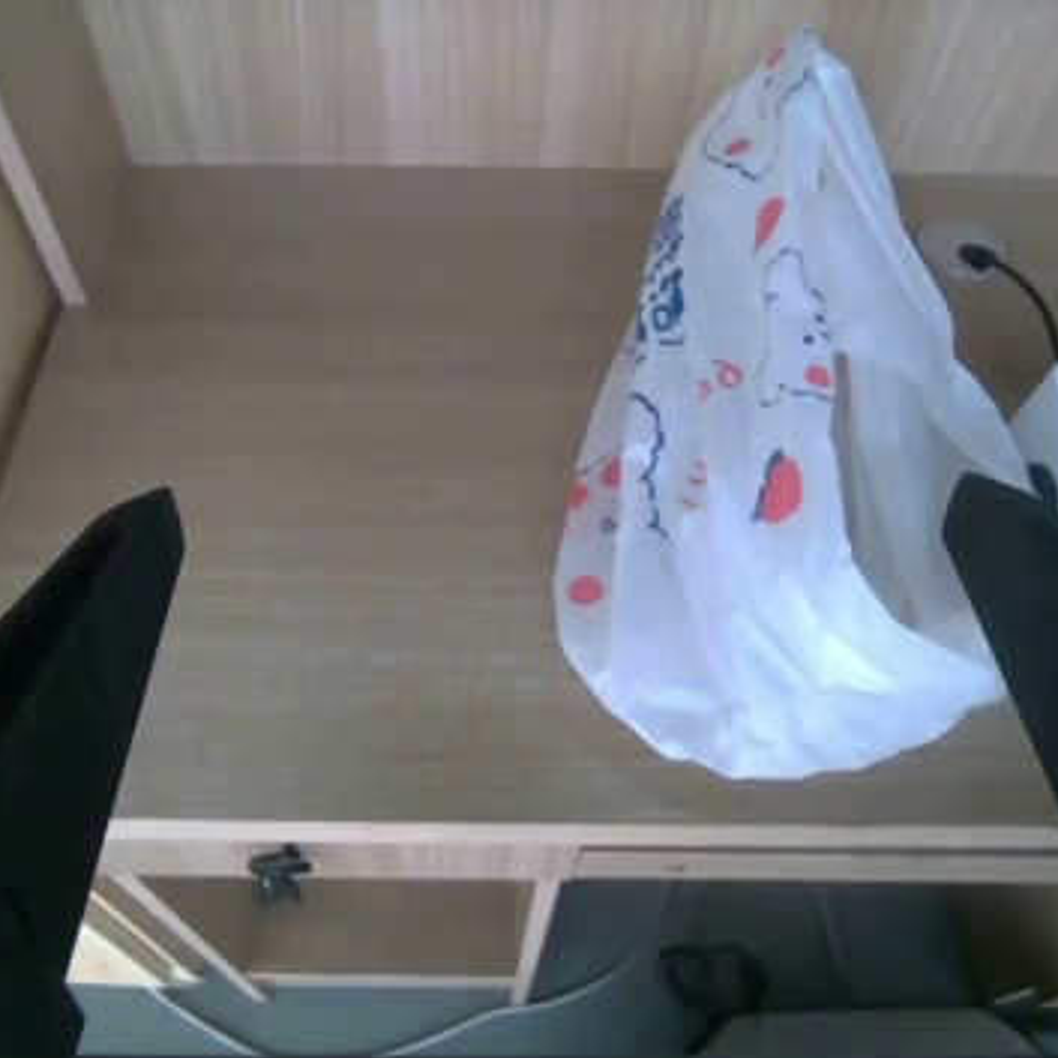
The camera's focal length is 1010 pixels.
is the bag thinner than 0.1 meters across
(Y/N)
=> N
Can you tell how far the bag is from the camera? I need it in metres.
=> 0.388 meters
